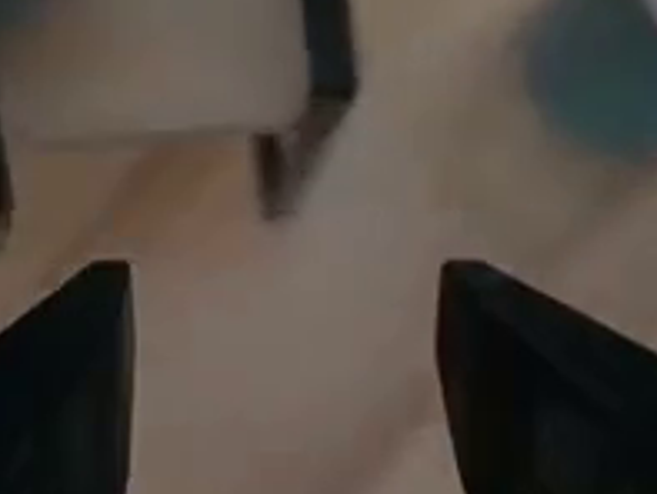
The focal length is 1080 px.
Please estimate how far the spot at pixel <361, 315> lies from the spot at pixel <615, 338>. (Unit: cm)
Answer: 32.6 centimetres
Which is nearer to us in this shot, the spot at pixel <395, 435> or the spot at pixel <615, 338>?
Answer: the spot at pixel <615, 338>
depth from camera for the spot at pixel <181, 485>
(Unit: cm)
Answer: 39.5 centimetres
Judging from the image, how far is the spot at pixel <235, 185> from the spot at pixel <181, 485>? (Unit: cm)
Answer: 11.1 centimetres
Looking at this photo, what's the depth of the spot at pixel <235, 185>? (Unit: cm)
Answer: 41.0 centimetres
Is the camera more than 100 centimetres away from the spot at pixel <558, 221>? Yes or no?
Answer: no
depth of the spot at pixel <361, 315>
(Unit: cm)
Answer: 41.4 centimetres
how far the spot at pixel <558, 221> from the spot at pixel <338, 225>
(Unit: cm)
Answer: 8.6 centimetres
